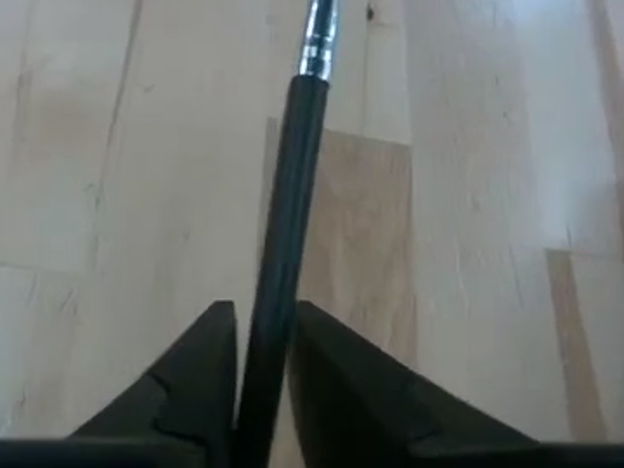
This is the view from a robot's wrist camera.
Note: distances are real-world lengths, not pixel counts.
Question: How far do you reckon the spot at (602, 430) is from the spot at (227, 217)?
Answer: Approx. 4.7 inches.

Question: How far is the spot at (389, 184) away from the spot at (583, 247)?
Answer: Approx. 2.6 inches.

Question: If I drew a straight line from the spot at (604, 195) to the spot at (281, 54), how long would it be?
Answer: Approx. 4.6 inches.

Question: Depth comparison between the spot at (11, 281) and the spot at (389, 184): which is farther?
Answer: The spot at (389, 184).

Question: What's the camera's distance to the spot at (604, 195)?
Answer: Approx. 7.9 inches.

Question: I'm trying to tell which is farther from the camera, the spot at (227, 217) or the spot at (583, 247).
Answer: The spot at (583, 247).

